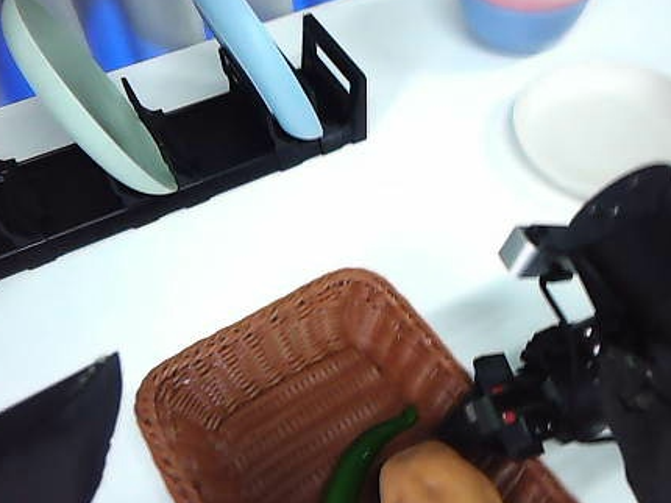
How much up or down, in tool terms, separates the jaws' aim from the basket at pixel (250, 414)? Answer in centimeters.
23.8 centimetres down
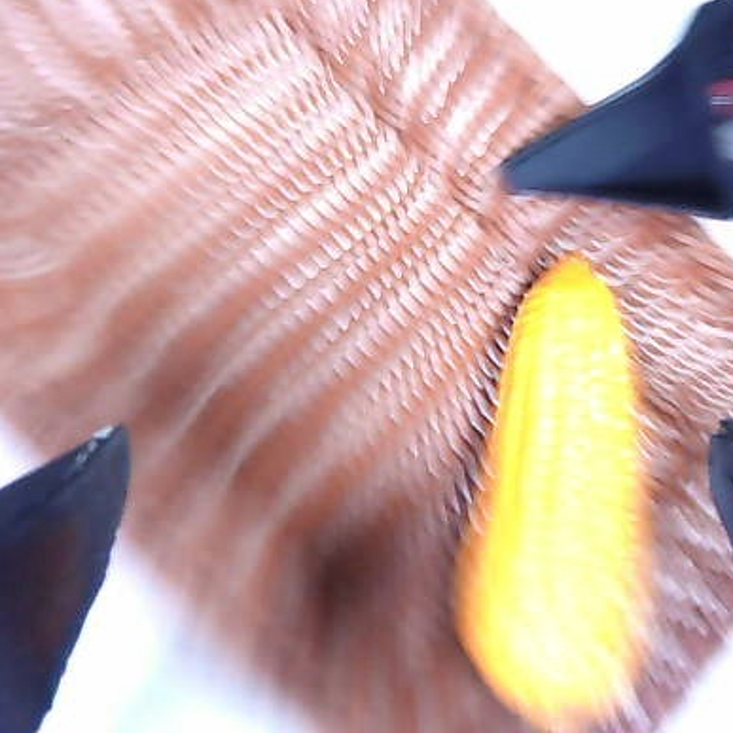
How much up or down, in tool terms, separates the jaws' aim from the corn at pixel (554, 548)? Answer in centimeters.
8.9 centimetres down
